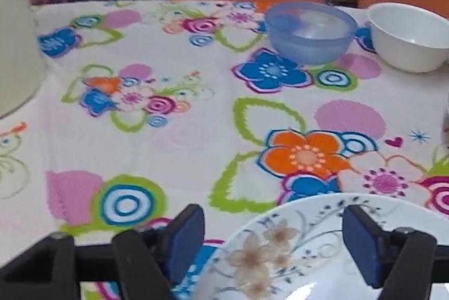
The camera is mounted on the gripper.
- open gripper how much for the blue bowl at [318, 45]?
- The blue bowl at [318, 45] is roughly 9 cm across.
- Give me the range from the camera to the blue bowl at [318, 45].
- In this image, the depth of the blue bowl at [318, 45] is roughly 36 cm.
